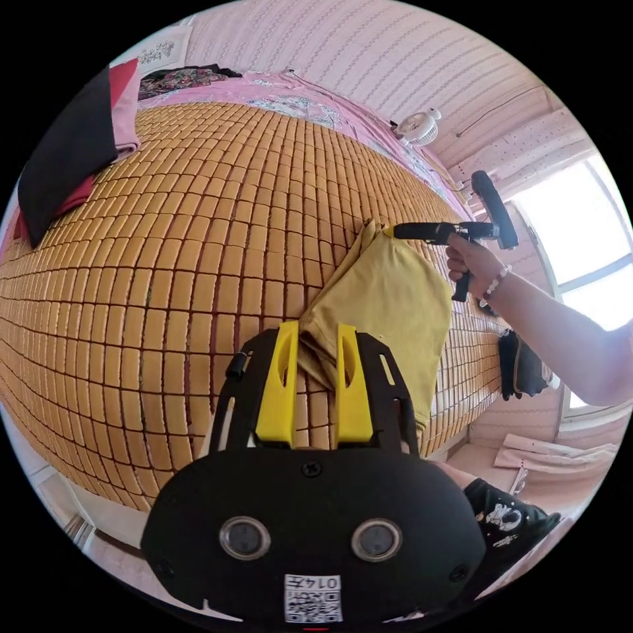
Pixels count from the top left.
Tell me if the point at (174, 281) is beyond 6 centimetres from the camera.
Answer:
yes
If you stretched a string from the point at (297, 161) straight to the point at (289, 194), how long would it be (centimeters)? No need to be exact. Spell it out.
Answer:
eleven centimetres
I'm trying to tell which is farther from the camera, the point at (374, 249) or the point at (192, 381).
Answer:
the point at (374, 249)
